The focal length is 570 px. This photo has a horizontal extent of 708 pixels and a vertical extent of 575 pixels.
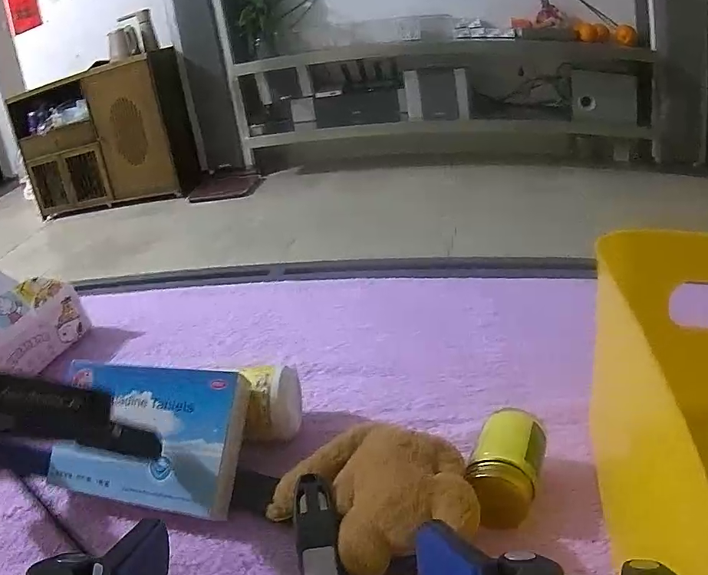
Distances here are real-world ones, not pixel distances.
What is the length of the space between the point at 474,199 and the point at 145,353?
1.575 metres

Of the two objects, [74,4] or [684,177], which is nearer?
[684,177]

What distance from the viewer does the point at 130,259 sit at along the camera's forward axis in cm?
179.7

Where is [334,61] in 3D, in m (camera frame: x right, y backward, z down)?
(-0.061, -2.151, -0.906)

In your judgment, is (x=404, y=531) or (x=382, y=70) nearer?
(x=404, y=531)

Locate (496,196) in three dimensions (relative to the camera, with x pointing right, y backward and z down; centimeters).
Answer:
(48.5, -189.3, -31.9)

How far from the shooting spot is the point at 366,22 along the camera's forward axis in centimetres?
220.1

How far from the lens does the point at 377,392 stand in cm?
37.1

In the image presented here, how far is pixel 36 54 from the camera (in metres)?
2.456

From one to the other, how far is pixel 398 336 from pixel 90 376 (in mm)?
223

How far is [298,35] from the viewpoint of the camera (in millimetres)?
2269

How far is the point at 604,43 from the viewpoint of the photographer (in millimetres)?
1957

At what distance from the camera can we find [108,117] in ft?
7.167

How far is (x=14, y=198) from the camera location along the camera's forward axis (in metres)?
3.126

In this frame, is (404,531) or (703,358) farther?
(703,358)

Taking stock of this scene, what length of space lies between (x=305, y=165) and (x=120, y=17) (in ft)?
3.747

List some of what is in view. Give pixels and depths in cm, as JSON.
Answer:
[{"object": "yellow jar", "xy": [508, 462], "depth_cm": 25.7}, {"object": "yellow bin", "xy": [673, 439], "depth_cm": 16.1}, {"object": "small yellow bottle", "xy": [274, 401], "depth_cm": 31.3}, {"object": "plush toy", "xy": [389, 485], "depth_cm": 24.6}]

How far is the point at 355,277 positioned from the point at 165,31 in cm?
223.8
